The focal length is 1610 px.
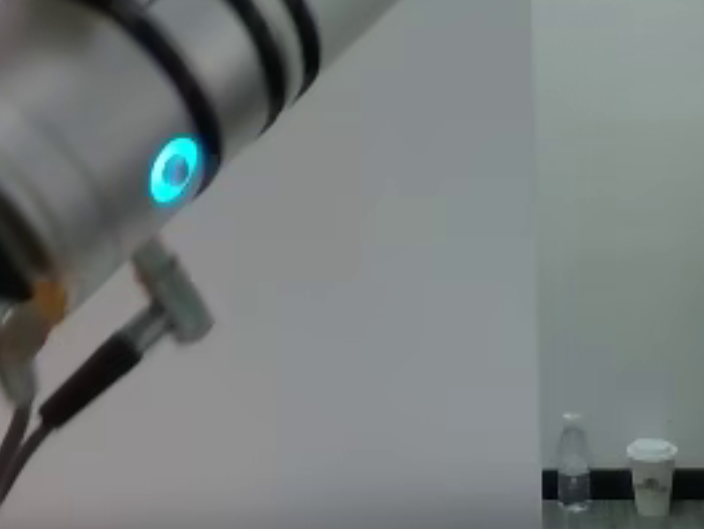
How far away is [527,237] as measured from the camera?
2.506 ft

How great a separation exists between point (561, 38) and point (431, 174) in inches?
76.65

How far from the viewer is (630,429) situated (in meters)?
2.812

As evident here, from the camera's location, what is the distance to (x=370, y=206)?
77.0 cm

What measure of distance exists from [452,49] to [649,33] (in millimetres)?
1950

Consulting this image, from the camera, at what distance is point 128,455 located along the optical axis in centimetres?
80.5

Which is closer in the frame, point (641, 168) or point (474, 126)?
point (474, 126)

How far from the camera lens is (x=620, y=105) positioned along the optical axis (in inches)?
104.77

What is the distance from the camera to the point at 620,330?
2.759 m

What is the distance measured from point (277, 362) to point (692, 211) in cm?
199.2

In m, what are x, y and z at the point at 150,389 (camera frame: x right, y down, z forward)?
(-0.099, 0.061, 0.798)

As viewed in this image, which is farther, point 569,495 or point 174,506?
point 569,495

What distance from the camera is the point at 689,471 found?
9.161 feet

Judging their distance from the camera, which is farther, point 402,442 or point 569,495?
point 569,495

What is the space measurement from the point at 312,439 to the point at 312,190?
124 mm

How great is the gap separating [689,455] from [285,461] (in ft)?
6.923

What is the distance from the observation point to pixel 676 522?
283.2 centimetres

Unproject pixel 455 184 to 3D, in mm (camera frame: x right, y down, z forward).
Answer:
(49, -38, 764)

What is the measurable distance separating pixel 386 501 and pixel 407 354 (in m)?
0.075

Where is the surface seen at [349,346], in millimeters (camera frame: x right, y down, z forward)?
(-1, 40, 784)

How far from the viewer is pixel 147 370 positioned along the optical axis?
0.796 m
